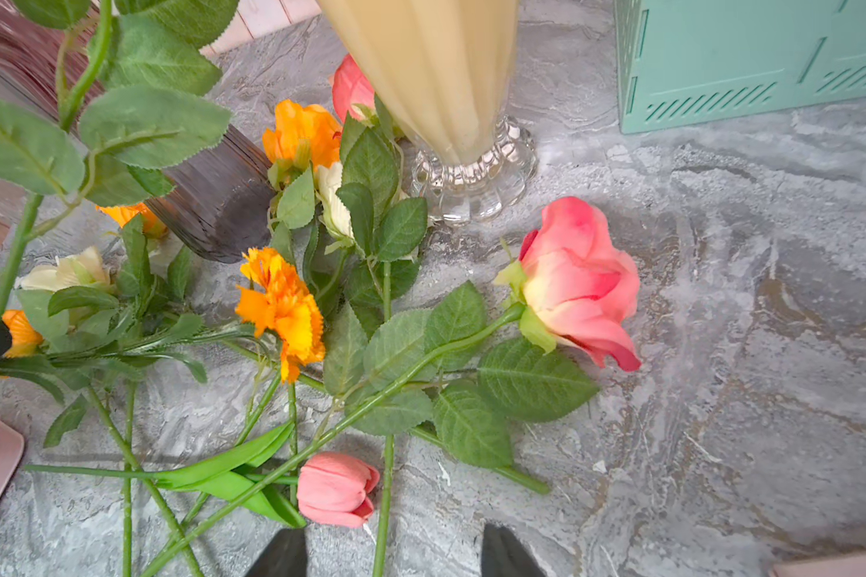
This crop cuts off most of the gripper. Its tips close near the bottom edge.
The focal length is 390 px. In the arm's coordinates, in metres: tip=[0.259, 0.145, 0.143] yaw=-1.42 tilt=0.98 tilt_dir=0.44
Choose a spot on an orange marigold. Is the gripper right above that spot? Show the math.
Orange marigold: pixel (279, 309)
Going straight down, the gripper lands at: (497, 538)
Offset right in the picture ≈ -0.101 m
Offset up in the picture ≈ 0.110 m
Picture right, in the arm's axes = (cos(yaw), sin(yaw)) = (cos(-1.42), sin(-1.42)) = (0.150, -0.989)
Picture up, in the arm's axes = (-sin(yaw), cos(yaw)) = (0.989, 0.150)
Move = offset right * picture right + offset up * picture up = -0.101 * (0.150, -0.989) + 0.110 * (0.989, 0.150) = (0.094, 0.116) m
Goal = tip + move = (0.259, 0.145) + (0.094, 0.116) = (0.353, 0.261) m
Length of the move = sqrt(0.094^2 + 0.116^2) = 0.149 m
Lined up (within 0.02 m)? 0.149 >= 0.02, so no
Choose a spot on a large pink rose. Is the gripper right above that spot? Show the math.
Large pink rose: pixel (580, 285)
Going straight down, the gripper lands at: (497, 538)
Offset right in the picture ≈ 0.060 m
Offset up in the picture ≈ 0.101 m
Picture right, in the arm's axes = (cos(yaw), sin(yaw)) = (cos(-1.42), sin(-1.42)) = (0.150, -0.989)
Picture up, in the arm's axes = (-sin(yaw), cos(yaw)) = (0.989, 0.150)
Move = offset right * picture right + offset up * picture up = 0.060 * (0.150, -0.989) + 0.101 * (0.989, 0.150) = (0.109, -0.044) m
Goal = tip + move = (0.259, 0.145) + (0.109, -0.044) = (0.368, 0.101) m
Length of the move = sqrt(0.109^2 + (-0.044)^2) = 0.118 m
Lined up (within 0.02 m)? 0.118 >= 0.02, so no
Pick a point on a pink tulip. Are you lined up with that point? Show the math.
Pink tulip: pixel (338, 481)
Going straight down, the gripper lands at: (497, 538)
Offset right in the picture ≈ -0.079 m
Offset up in the picture ≈ 0.026 m
Picture right, in the arm's axes = (cos(yaw), sin(yaw)) = (cos(-1.42), sin(-1.42)) = (0.150, -0.989)
Picture up, in the arm's axes = (-sin(yaw), cos(yaw)) = (0.989, 0.150)
Move = offset right * picture right + offset up * picture up = -0.079 * (0.150, -0.989) + 0.026 * (0.989, 0.150) = (0.014, 0.082) m
Goal = tip + move = (0.259, 0.145) + (0.014, 0.082) = (0.273, 0.227) m
Length of the move = sqrt(0.014^2 + 0.082^2) = 0.083 m
Lined up (within 0.02 m)? 0.083 >= 0.02, so no
